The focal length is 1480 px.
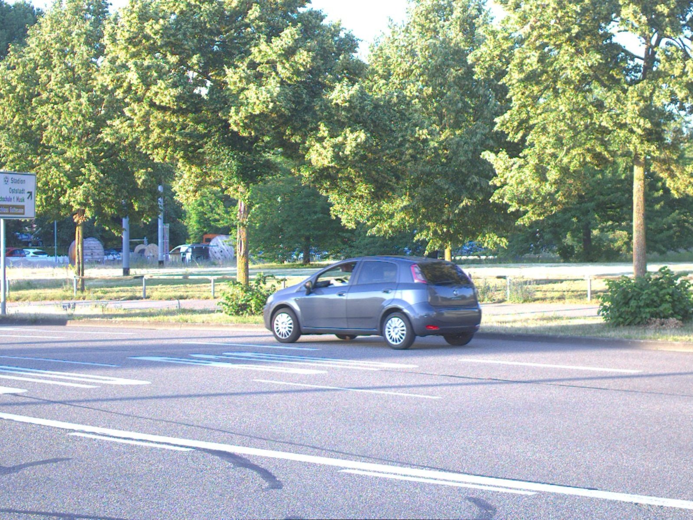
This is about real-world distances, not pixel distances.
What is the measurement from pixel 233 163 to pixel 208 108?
1.59m

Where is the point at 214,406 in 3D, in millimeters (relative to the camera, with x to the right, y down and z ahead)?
(-1290, 1422, 14510)

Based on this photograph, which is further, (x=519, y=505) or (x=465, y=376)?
(x=465, y=376)

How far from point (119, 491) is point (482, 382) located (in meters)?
8.76

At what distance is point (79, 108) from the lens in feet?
143

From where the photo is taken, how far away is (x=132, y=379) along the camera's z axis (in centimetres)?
1757

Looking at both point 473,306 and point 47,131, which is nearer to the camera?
point 473,306

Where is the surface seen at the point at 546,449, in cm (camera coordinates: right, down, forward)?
(155, 146, 1151)

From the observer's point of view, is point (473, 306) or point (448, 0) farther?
point (448, 0)

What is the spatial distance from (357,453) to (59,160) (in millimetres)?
34606

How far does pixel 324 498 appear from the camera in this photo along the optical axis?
908cm

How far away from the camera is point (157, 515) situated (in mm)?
8533

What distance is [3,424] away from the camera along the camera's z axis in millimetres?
12830

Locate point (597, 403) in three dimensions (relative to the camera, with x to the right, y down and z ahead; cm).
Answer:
(257, 145, 1515)

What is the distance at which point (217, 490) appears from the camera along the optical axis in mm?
9468

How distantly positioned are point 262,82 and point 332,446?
2071 centimetres

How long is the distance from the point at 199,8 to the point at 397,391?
17.8 metres

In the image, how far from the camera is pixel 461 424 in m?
13.2

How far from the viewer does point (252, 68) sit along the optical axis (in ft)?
105

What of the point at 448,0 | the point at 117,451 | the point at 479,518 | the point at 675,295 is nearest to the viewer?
the point at 479,518

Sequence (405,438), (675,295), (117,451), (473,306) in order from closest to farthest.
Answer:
(117,451) → (405,438) → (473,306) → (675,295)

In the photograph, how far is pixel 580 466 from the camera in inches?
417

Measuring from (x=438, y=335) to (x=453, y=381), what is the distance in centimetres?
540
